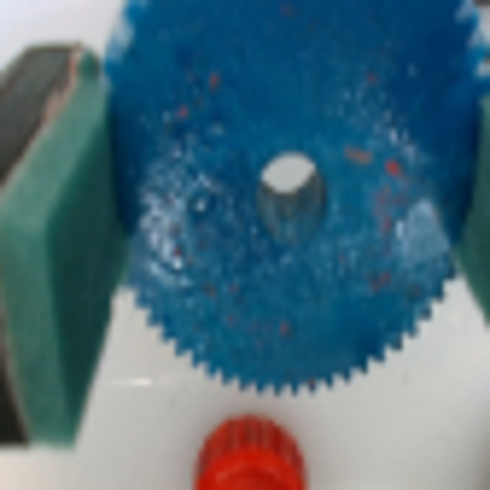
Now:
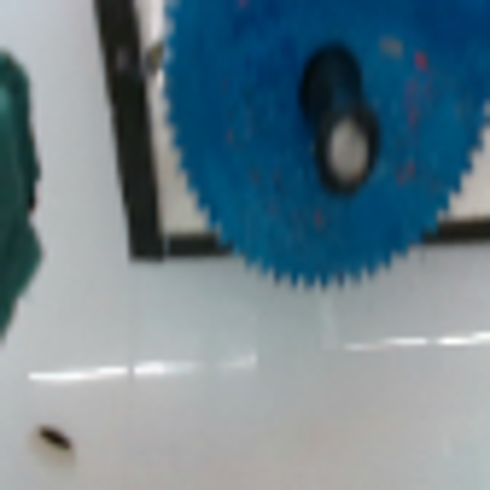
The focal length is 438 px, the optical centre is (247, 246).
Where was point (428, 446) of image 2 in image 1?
[454, 431]
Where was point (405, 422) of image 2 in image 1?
[431, 408]
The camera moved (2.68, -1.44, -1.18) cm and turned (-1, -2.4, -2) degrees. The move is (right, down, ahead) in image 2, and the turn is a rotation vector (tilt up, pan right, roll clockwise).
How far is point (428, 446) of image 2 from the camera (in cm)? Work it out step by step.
Match in image 1: (454, 431)
Lens distortion: too large to triangulate
Depth: about 32.9 cm
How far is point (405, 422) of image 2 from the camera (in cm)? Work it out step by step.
Match in image 1: (431, 408)
Lens distortion: too large to triangulate
Depth: about 32.3 cm
